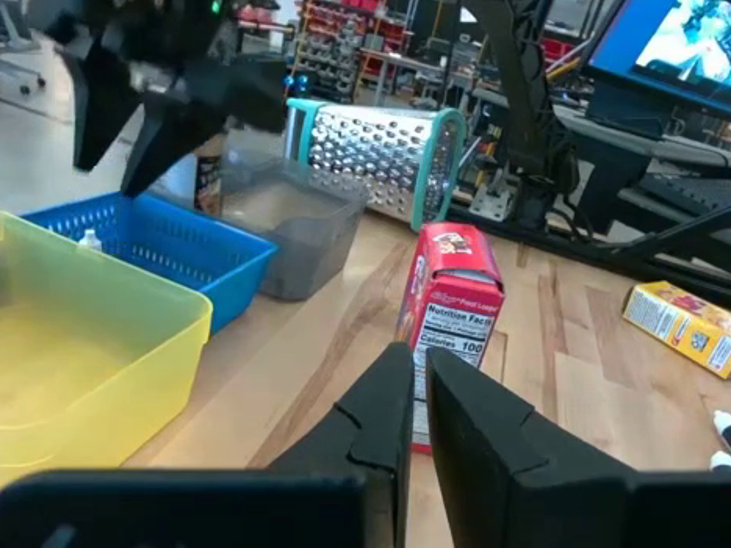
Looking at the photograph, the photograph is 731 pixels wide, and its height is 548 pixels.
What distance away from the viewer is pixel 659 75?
3.407ft

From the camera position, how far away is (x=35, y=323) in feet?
1.17

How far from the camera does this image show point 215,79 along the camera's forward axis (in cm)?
32.0

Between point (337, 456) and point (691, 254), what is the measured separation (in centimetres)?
94.5

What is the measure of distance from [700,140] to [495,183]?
79.0 cm

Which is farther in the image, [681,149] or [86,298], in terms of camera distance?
[681,149]

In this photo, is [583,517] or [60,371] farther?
[60,371]

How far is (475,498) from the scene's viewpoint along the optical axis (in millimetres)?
73

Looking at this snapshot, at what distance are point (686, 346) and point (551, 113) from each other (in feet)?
1.10

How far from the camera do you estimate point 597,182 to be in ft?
3.32

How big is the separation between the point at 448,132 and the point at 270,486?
0.67 m

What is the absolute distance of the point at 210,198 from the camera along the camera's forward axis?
47.5cm

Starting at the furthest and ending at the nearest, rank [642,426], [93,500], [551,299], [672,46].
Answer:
[672,46]
[551,299]
[642,426]
[93,500]

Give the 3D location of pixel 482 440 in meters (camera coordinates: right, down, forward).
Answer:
(0.016, 0.023, 0.068)

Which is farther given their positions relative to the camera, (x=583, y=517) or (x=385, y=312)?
(x=385, y=312)

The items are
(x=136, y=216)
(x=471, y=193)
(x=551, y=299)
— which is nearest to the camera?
(x=136, y=216)

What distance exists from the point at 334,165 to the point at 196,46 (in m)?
0.42

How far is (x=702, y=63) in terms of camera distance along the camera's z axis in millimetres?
1041

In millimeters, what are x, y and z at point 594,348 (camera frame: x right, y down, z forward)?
(239, 78, 524)

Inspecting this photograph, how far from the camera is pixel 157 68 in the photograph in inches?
12.34

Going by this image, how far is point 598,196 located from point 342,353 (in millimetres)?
810

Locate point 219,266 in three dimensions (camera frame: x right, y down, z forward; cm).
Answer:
(-12.5, -0.6, 43.7)

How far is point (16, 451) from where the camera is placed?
0.678ft
